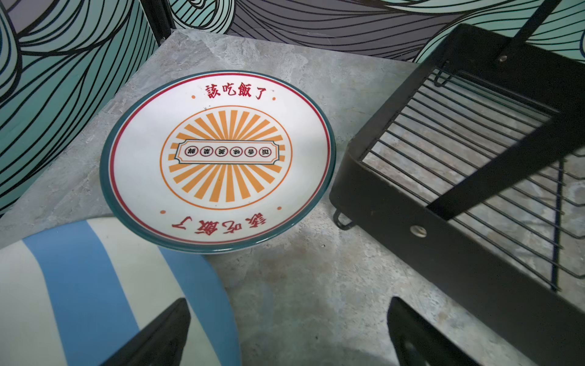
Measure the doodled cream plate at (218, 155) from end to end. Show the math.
Real span ≈ 19.2 cm
Opposite edges: (101, 181), (334, 142)
Span in pixels = sqrt((334 - 101)^2 + (181 - 142)^2) = 236 px
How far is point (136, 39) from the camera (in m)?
0.33
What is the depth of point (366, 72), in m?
0.30
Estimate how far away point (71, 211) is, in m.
0.17
